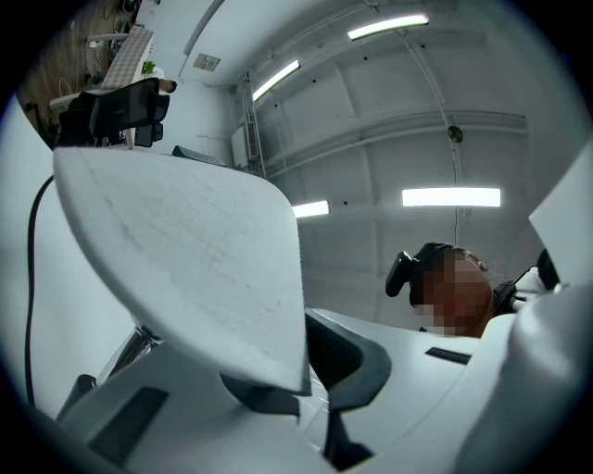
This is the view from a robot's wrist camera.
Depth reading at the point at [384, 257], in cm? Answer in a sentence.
The estimated depth of the point at [384, 257] from the camera is 248 cm.
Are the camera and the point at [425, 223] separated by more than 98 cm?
Yes.
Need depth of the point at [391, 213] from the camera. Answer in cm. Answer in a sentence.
The photo places the point at [391, 213] at a depth of 217 cm.
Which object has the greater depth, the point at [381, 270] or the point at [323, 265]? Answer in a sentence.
Of the point at [381, 270] and the point at [323, 265], the one with the larger depth is the point at [323, 265].
